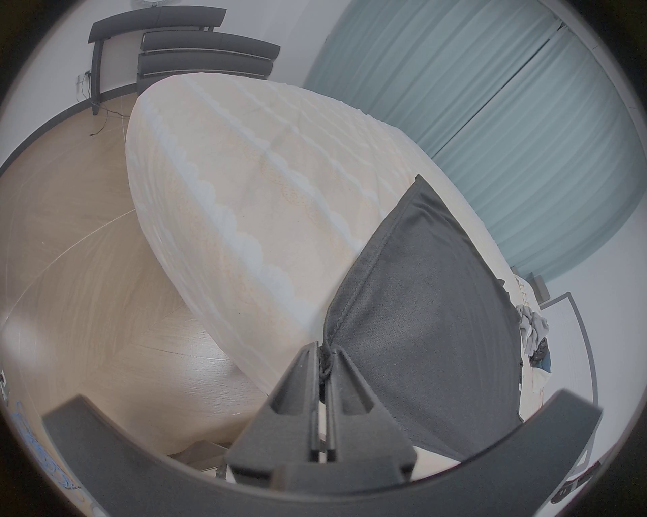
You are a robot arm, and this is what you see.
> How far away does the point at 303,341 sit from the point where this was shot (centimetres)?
It's about 10.3 centimetres away.
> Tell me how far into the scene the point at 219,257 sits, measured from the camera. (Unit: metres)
It's roughly 0.107 metres from the lens.
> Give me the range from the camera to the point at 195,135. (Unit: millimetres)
The camera is 121 millimetres from the point at 195,135.
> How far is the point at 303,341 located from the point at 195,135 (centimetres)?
Estimated: 20.3 centimetres.
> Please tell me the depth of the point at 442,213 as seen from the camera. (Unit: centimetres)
Approximately 30.0 centimetres.
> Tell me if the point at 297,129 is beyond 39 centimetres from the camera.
No.
